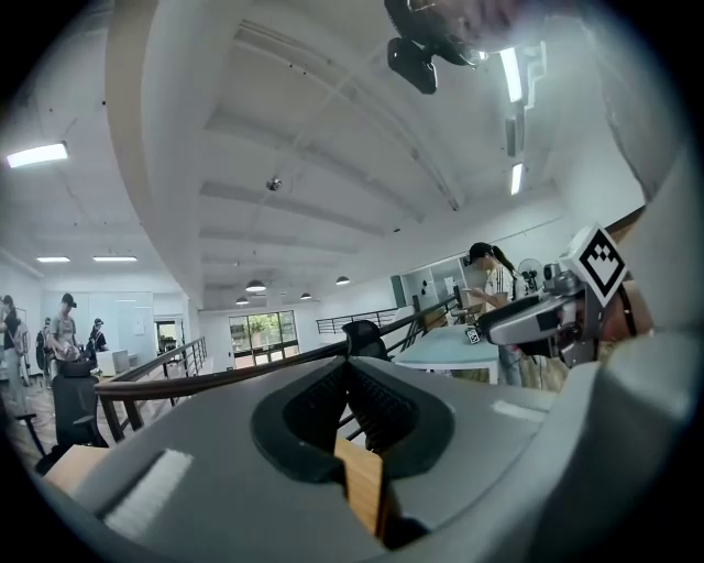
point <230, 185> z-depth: 2.34 m
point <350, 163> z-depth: 2.55 m
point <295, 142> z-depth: 1.96 m
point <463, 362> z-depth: 0.91 m
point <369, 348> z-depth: 1.03 m
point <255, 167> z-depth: 2.20 m
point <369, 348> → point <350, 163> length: 2.91 m
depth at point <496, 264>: 1.14 m
